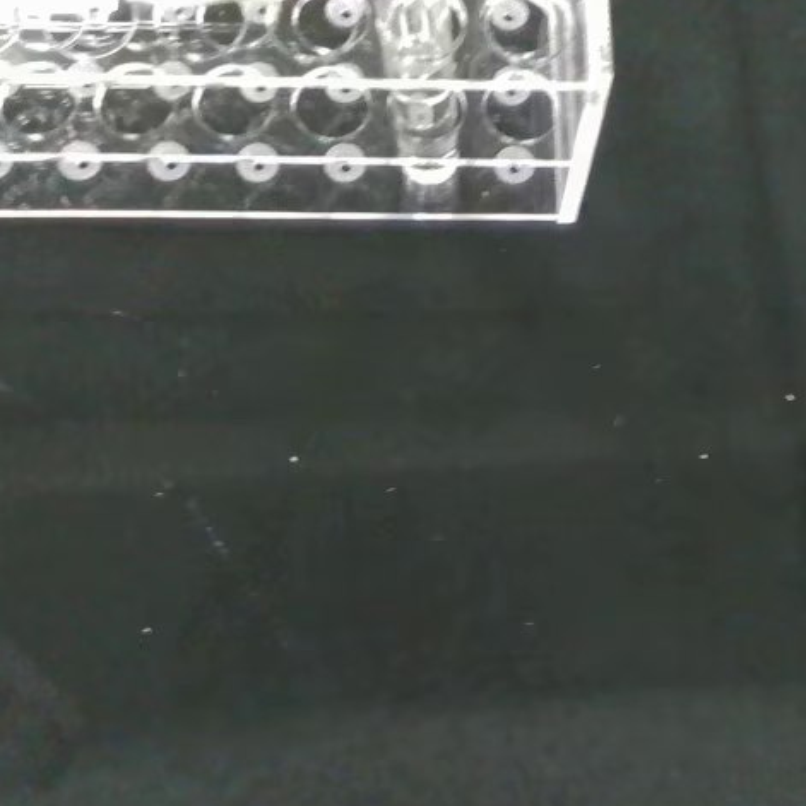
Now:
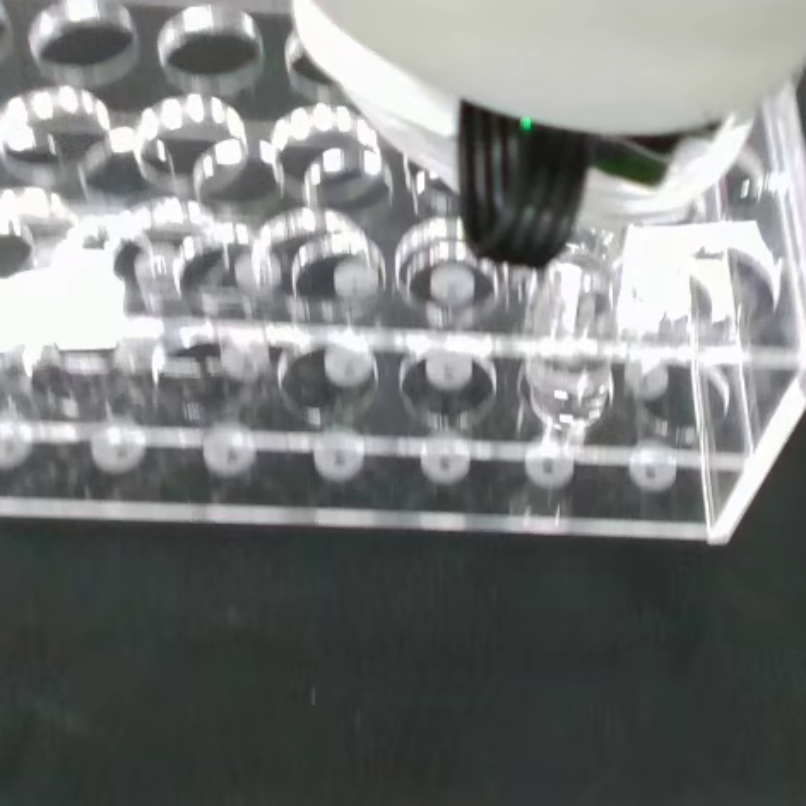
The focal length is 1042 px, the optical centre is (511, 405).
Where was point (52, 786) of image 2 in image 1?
out of view
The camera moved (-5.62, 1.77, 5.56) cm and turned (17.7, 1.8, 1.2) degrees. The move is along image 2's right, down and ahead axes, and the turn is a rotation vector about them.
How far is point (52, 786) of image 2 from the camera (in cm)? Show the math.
Match in image 1: out of view, so can't triangulate
Estimated depth ~ 19.7 cm
